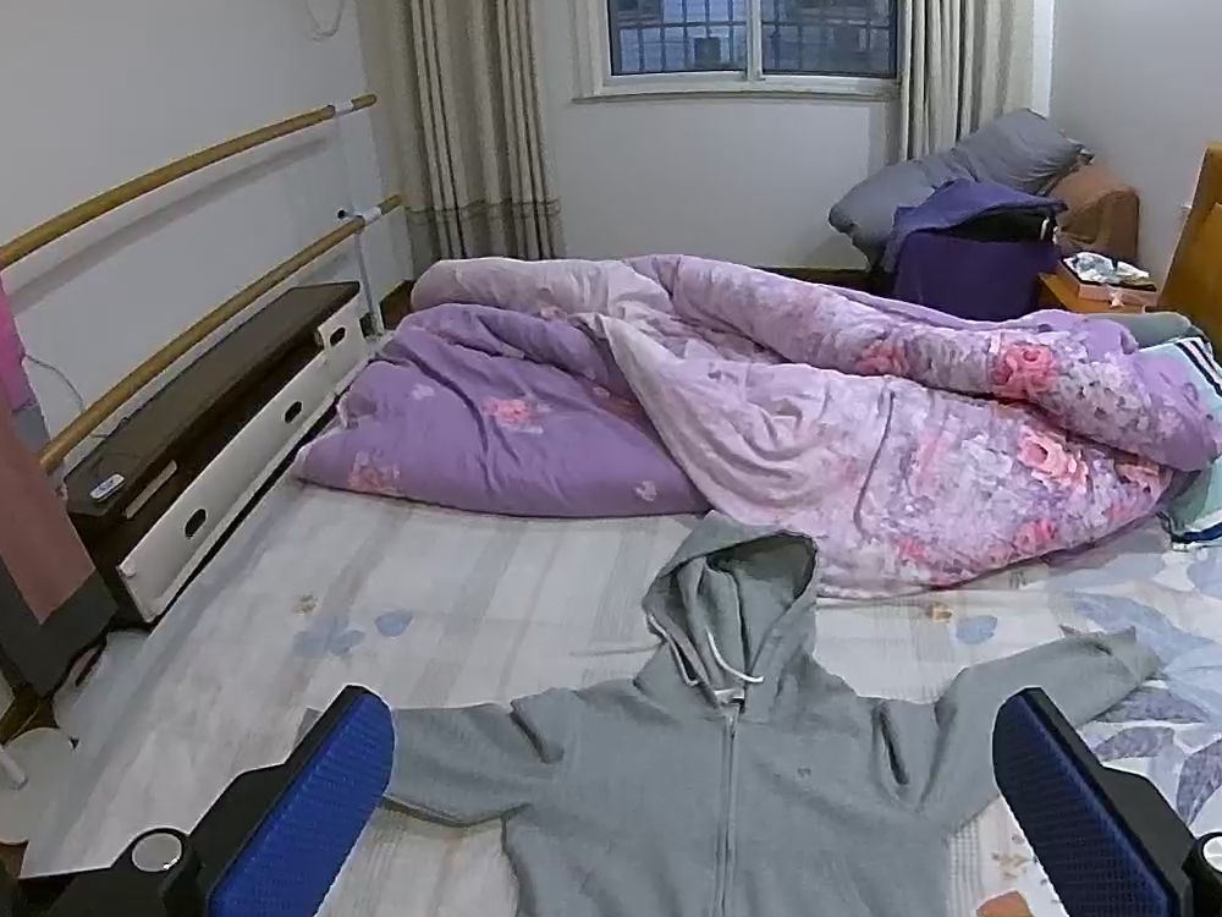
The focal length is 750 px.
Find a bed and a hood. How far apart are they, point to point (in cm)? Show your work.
Bed: at (402, 591), depth ≈ 108.3 cm
Hood: at (732, 591), depth ≈ 104.6 cm
Offset in the image plane ≈ 50.3 cm
Depth offset = 108.3 - 104.6 = 3.7 cm
Total distance = √(offset in the image plane² + depth offset²) = √(50.3² + 3.7²) = 50.4 cm
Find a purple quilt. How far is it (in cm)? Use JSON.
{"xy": [879, 432], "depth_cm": 118.9}
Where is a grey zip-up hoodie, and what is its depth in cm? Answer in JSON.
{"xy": [726, 847], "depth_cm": 74.2}
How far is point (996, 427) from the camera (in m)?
1.139
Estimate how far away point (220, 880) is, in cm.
7.0
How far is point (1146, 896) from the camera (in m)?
0.071
